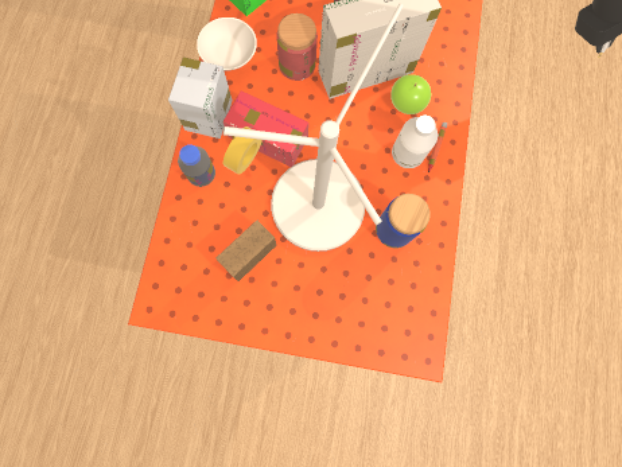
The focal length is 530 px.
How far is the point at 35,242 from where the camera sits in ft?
5.211

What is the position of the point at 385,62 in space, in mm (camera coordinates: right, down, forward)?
(127, -289, 867)

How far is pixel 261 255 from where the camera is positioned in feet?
2.770

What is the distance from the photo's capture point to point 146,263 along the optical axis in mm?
878

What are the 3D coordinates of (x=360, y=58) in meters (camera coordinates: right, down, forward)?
(0.080, -0.280, 0.820)

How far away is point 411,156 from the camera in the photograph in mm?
857

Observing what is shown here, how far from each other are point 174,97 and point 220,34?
0.224 meters

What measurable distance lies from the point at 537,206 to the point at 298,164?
1.044 m

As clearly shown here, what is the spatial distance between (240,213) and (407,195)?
29.0 centimetres

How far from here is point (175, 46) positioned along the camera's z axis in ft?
5.622

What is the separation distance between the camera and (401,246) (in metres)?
0.881

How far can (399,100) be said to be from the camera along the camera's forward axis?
34.96 inches

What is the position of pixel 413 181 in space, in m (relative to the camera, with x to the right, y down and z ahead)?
(0.181, -0.092, 0.913)

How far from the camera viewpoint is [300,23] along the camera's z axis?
32.71 inches

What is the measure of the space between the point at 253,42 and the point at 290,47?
0.422 feet

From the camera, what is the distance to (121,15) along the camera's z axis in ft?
5.675
